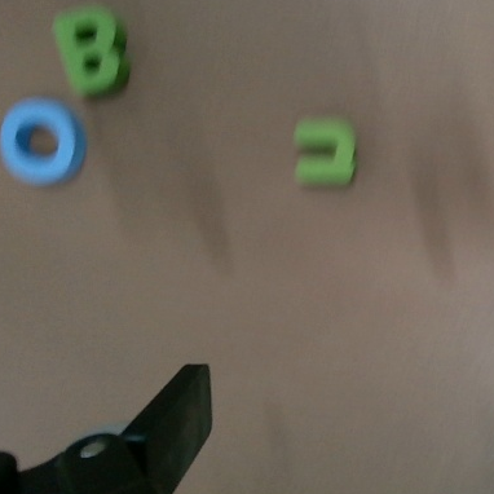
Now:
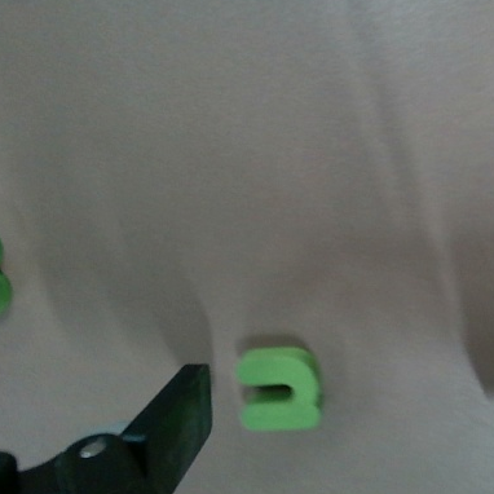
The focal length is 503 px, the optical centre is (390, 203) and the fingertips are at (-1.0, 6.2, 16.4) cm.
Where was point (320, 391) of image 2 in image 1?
[355, 151]
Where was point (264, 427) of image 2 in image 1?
[311, 178]
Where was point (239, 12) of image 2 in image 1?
out of view
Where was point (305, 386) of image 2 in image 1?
[344, 147]
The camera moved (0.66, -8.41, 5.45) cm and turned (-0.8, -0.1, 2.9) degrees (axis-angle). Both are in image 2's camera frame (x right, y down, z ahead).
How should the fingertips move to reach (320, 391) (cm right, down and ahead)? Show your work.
In image 1: (355, 151)
Lens distortion: small
Without the rotation = (355, 151) rotated by (0.8, 0.1, -2.9) degrees = (353, 146)
Disparity in y = 146 - 391 = -245 px
Pixels from centre = 146 - 203 = -57 px
Depth = (focal length * move down - pixels from centre * move ahead) / disparity = (503 * (-8.41) - (-57) * 5.45) / (-245) = (-4230.23 - (-310.65)) / (-245) = -3919.58 / (-245) = 16.0 cm
Right of the camera = (x - centre x) * depth / focal length = (320 - 390) * 16.0 / 503 = -2.2 cm
Down from the camera = (y - centre y) * depth / focal length = (391 - 203) * 16.0 / 503 = 6.0 cm
From the fingertips = (right, down, depth) - fingertips = (-2.2, 6.0, 16.0) - (-1.0, 6.2, 16.4) = (-1.2, -0.2, -0.4) cm
Between the fingers? yes
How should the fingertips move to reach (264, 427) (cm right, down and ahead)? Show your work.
In image 1: (311, 178)
Lens distortion: small
Without the rotation = (311, 178) rotated by (0.8, 0.1, -2.9) degrees = (310, 175)
Disparity in y = 175 - 427 = -252 px
Pixels from centre = 175 - 203 = -28 px
Depth = (focal length * move down - pixels from centre * move ahead) / disparity = (503 * (-8.41) - (-28) * 5.45) / (-252) = (-4230.23 - (-152.6)) / (-252) = -4077.63 / (-252) = 16.2 cm
Right of the camera = (x - centre x) * depth / focal length = (264 - 390) * 16.2 / 503 = -4.1 cm
Down from the camera = (y - centre y) * depth / focal length = (427 - 203) * 16.2 / 503 = 7.2 cm
From the fingertips = (right, down, depth) - fingertips = (-4.1, 7.2, 16.2) - (-1.0, 6.2, 16.4) = (-3.1, 1.0, -0.2) cm
Between the fingers? maybe
